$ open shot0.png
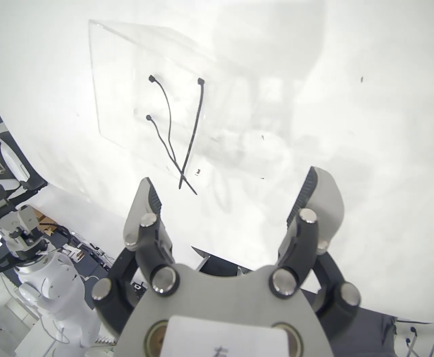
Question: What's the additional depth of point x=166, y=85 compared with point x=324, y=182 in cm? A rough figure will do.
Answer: 6 centimetres

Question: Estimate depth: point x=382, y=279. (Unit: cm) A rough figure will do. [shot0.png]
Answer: 20 centimetres

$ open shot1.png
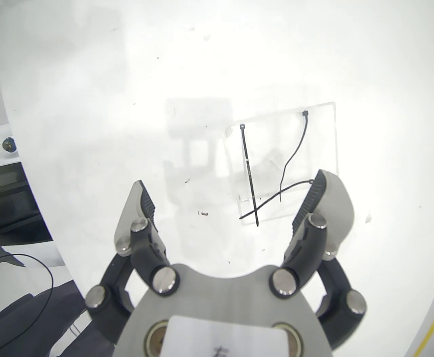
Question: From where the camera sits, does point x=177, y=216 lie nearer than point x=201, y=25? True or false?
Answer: false

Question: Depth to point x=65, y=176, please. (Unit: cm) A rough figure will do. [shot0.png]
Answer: 34 centimetres

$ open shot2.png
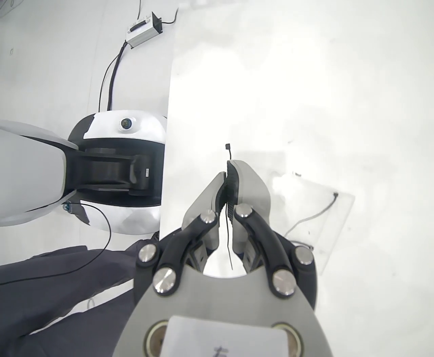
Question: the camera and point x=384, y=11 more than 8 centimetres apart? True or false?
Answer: true

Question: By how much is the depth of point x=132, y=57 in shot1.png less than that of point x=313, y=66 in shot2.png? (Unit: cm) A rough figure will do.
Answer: 5 centimetres

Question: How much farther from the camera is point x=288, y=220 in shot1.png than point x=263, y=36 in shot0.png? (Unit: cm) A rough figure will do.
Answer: 9 centimetres

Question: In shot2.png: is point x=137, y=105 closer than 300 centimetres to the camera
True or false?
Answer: true

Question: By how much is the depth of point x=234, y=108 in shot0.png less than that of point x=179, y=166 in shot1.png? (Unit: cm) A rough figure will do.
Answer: 4 centimetres

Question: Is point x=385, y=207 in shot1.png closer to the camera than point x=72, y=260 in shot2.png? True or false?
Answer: true

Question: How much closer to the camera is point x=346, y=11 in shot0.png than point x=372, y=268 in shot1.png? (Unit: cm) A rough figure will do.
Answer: 13 centimetres

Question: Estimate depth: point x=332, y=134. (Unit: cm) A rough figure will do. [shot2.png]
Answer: 20 centimetres

